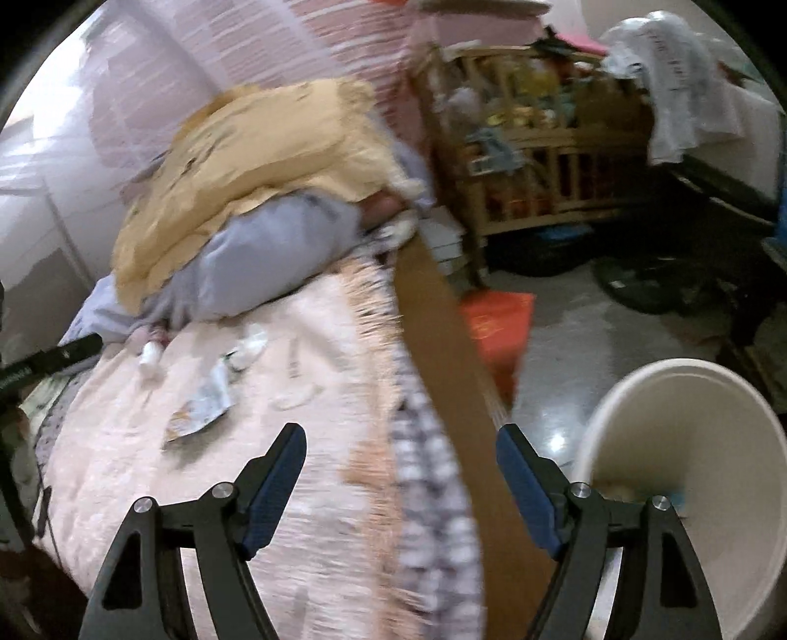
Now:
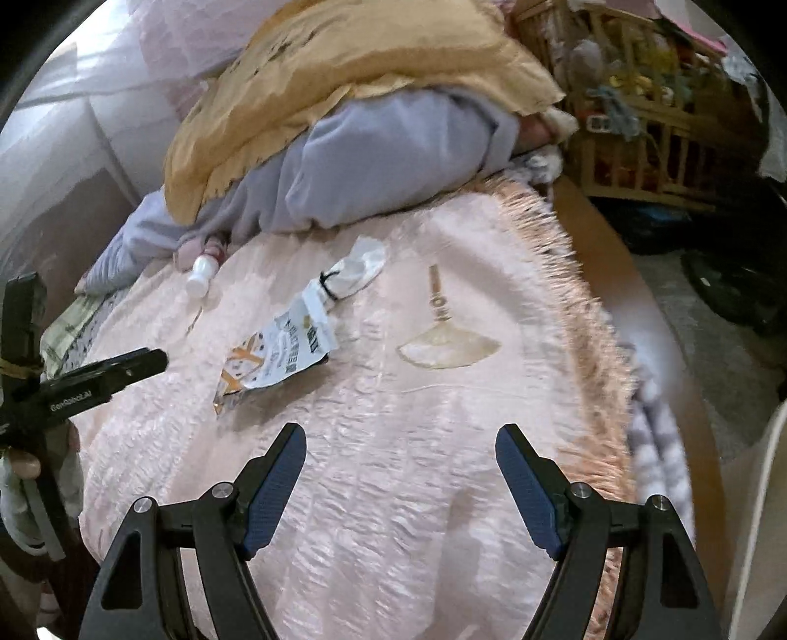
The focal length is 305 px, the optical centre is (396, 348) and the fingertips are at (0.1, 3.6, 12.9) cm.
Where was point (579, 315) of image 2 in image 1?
[375, 357]
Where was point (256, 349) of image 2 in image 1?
[188, 411]
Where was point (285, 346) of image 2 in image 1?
[204, 407]
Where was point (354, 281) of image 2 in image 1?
[247, 357]
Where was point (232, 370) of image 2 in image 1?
[172, 426]
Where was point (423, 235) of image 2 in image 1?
[289, 316]
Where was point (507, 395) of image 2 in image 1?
[328, 420]
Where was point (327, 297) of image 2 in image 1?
[230, 370]
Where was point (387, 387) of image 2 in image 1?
[261, 425]
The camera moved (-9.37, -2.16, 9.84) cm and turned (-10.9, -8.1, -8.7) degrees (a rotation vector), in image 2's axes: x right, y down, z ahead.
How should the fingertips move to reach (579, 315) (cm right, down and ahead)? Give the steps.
Match in image 1: (375, 357)
Lens distortion: too large to triangulate
Depth by eye ≈ 16.7 cm
Right of the camera ≈ 11.6 cm
Down from the camera ≈ -2.1 cm
From the fingertips = (right, down, depth) - fingertips = (11.6, -2.1, 16.7) - (0.1, 3.6, 12.9) = (11.5, -5.7, 3.8) cm
Would closing now pinch that exact spot? no
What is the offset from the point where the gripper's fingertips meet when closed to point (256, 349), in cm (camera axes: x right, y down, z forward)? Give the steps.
Match in image 1: (188, 411)
Lens distortion: too large to triangulate
Depth by eye ≈ 24.9 cm
Right of the camera ≈ -12.4 cm
Down from the camera ≈ 0.1 cm
From the fingertips = (right, down, depth) - fingertips = (-12.4, 0.1, 24.9) - (0.1, 3.6, 12.9) = (-12.5, -3.5, 12.0) cm
Would closing now pinch that exact spot? no
